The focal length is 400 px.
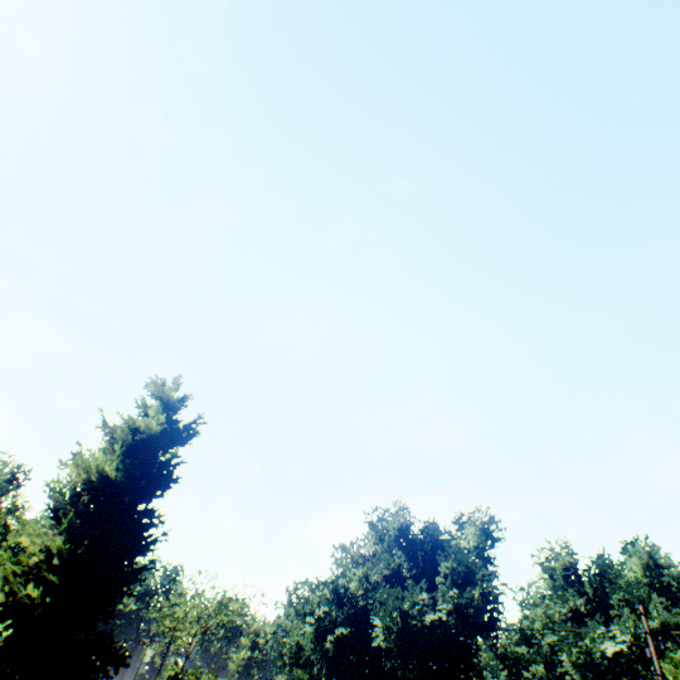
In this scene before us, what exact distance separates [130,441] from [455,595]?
98.4 feet

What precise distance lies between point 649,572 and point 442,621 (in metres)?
29.0

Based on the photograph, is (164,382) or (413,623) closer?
(164,382)

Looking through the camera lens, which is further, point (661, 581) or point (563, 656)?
point (661, 581)

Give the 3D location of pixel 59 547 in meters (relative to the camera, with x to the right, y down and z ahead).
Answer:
(-10.07, 7.50, 15.23)

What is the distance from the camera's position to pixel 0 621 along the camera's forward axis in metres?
14.5

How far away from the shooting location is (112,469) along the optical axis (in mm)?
17818

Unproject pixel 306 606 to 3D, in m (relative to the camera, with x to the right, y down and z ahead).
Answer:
(-2.89, 24.26, 37.45)

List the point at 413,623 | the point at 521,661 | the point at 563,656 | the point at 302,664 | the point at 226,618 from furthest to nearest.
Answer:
the point at 226,618, the point at 521,661, the point at 563,656, the point at 302,664, the point at 413,623

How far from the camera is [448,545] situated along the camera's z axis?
41.5 m

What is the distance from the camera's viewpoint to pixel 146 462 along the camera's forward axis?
61.9ft

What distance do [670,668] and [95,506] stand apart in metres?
39.8

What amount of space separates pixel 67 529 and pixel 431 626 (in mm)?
29275

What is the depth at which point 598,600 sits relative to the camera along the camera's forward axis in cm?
5001

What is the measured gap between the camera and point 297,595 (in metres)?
39.0

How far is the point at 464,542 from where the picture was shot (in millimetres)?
37990

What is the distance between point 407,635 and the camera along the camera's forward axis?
3194cm

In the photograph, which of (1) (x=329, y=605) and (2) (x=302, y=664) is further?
(2) (x=302, y=664)

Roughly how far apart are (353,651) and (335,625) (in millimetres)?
2523

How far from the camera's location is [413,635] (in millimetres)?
31811

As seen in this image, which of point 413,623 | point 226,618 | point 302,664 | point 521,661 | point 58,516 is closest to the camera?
point 58,516

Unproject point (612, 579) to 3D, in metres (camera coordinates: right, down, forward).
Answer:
(31.61, 27.72, 45.83)

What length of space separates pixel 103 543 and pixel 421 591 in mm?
32262
